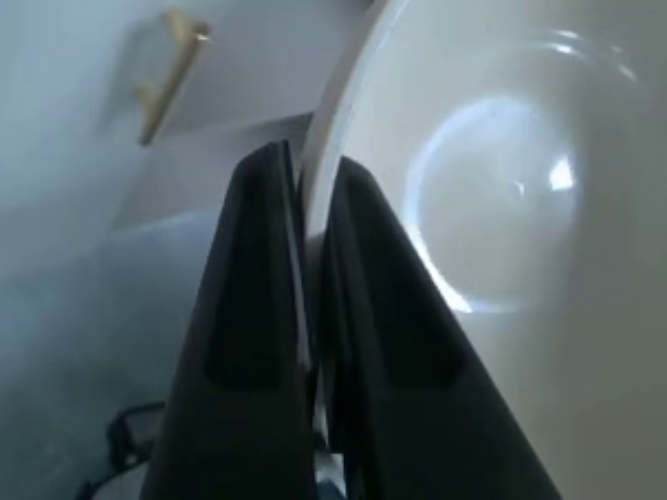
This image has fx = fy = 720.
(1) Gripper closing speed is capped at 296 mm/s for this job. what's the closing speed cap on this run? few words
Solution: 296 mm/s
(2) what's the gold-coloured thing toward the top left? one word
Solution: handle
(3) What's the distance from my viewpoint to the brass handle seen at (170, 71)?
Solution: 42.5 centimeters.
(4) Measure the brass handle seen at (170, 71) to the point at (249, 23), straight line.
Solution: 30.5 centimeters.
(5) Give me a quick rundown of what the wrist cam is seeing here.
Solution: Two dark gripper fingers are closed around or right at the rim of a glossy cream dish that fills the right side. On the left there's a blurry pale background with a gold-coloured handle near the top. The image is a bit soft, with bright reflections inside the dish.
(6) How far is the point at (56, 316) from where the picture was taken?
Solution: 91.1 centimeters.
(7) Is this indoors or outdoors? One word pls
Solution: indoors
